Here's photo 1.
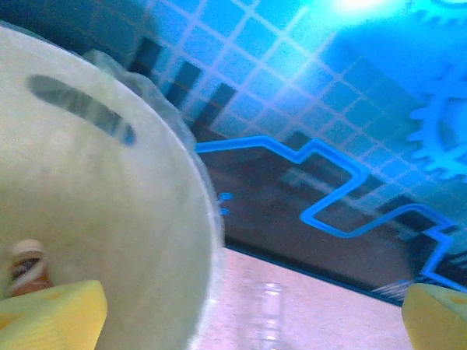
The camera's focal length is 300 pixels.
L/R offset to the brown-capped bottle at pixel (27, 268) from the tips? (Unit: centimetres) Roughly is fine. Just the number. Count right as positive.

-28

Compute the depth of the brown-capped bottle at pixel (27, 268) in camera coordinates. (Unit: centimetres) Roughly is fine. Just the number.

37

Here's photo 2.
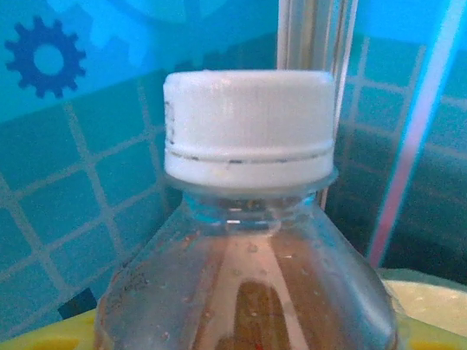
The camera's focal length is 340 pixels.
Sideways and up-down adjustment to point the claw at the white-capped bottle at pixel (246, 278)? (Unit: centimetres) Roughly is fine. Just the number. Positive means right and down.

0, -3

